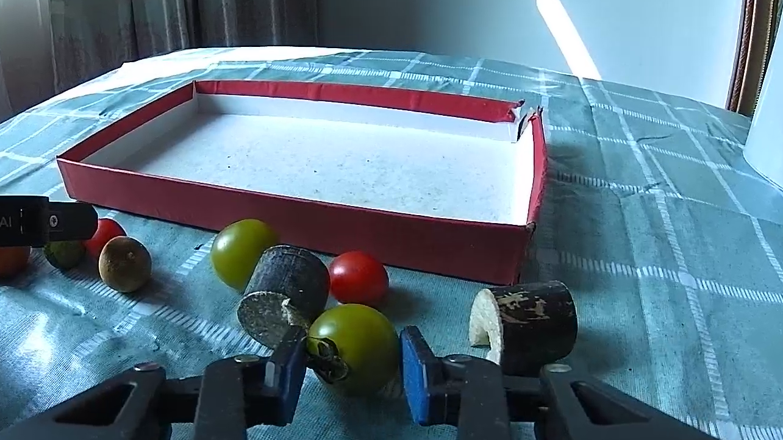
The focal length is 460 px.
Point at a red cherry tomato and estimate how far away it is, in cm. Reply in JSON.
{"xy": [358, 278], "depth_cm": 19.4}
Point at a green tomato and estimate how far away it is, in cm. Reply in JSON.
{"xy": [357, 347], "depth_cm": 15.0}
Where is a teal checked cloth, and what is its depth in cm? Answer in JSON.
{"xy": [661, 286], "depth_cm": 20.2}
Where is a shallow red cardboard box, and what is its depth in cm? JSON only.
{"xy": [296, 212], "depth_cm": 22.3}
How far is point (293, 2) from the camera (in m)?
1.30
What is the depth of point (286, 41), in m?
1.34
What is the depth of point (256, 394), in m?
0.09
